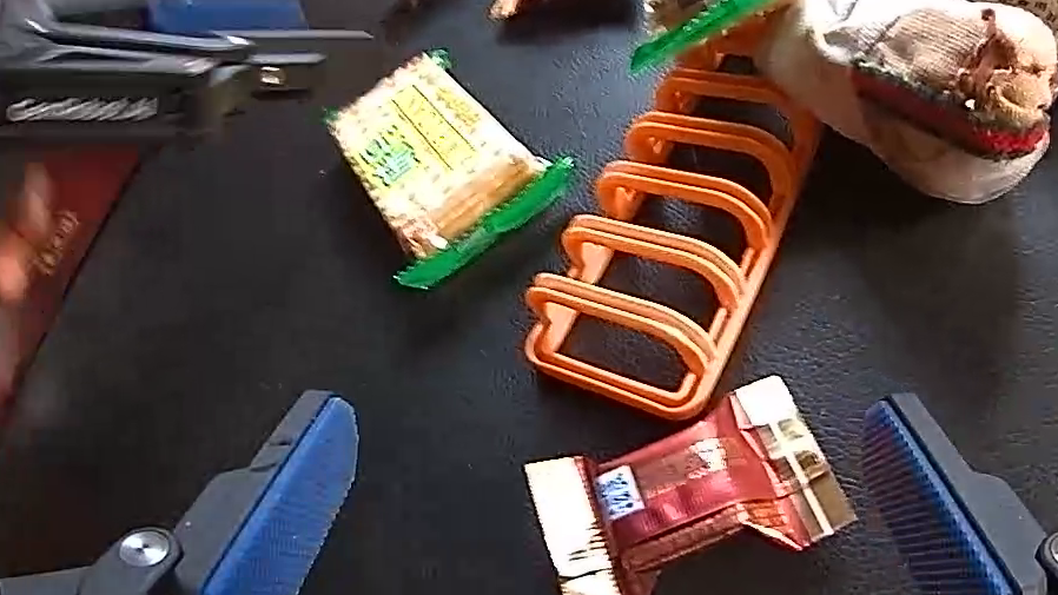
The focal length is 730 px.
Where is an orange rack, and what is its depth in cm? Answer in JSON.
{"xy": [599, 235], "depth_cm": 18.6}
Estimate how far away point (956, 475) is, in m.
0.085
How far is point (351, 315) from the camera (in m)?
0.230
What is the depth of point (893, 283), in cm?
17.7
